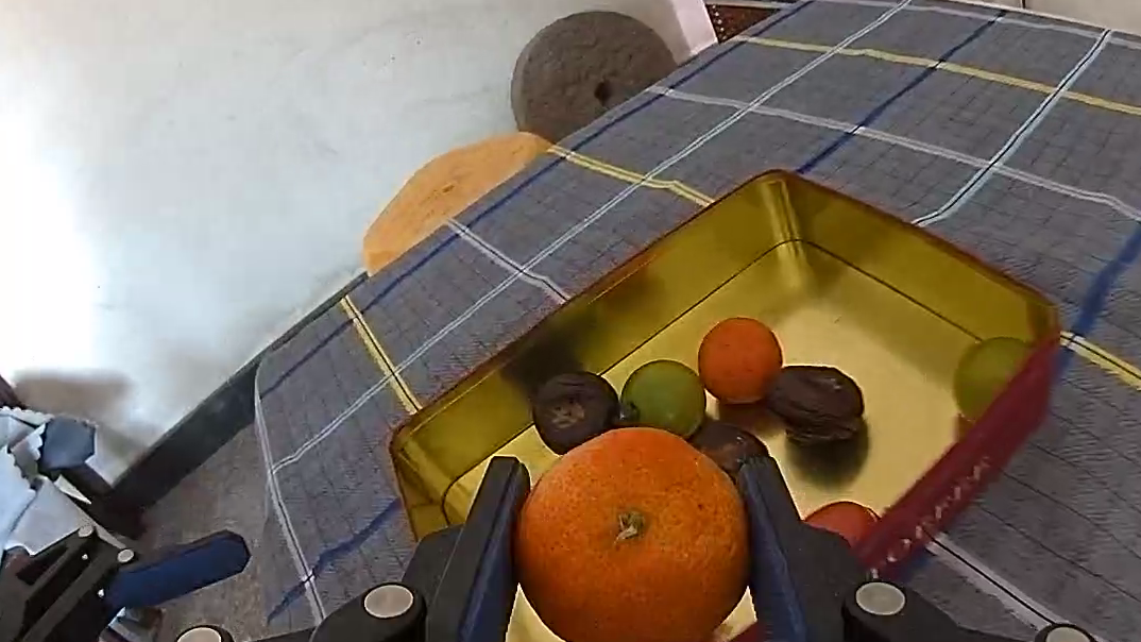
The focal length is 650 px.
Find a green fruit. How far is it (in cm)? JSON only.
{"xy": [662, 394], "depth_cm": 26.6}
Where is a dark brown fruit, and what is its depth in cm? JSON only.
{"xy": [573, 404], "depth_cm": 28.7}
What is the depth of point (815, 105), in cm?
45.4
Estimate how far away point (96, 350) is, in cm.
130.5
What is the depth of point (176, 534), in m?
1.377
